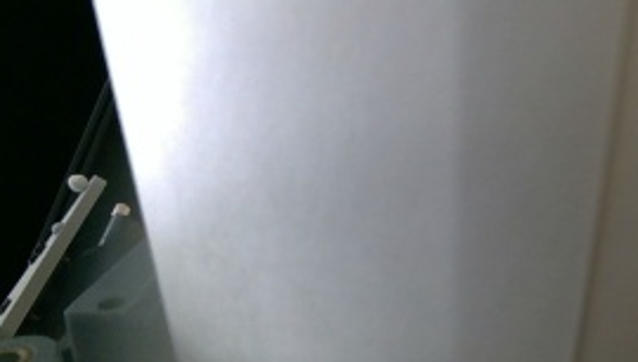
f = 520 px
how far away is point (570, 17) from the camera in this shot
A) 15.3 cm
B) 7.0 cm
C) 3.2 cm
C
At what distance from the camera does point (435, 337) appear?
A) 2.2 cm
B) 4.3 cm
B
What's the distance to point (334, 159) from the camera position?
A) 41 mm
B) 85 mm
A
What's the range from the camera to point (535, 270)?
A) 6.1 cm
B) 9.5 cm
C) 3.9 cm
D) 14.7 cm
C
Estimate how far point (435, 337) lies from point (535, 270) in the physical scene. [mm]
10 mm
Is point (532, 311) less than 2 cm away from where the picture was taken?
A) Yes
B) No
B
